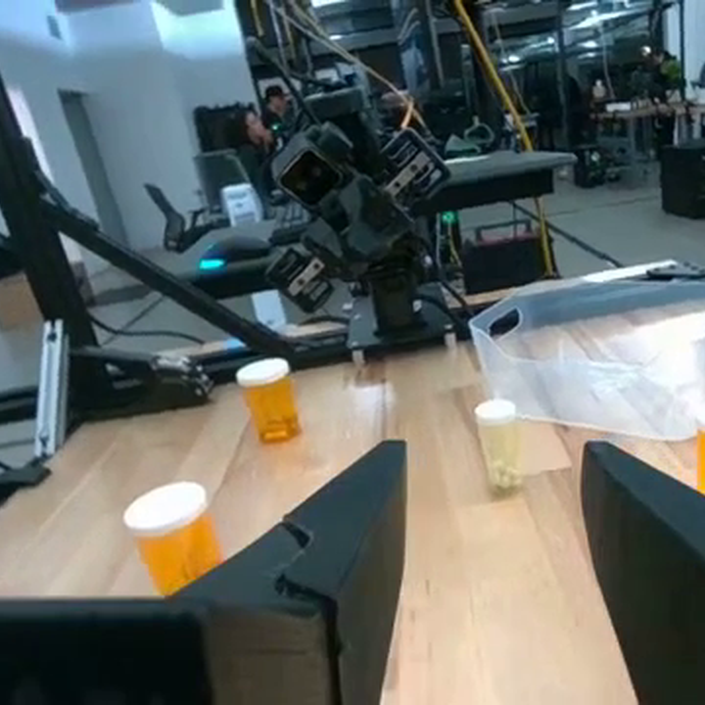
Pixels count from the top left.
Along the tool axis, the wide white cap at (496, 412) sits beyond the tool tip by 0.284 m.
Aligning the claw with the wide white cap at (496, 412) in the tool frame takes 0.023 m to the right and 0.127 m down.
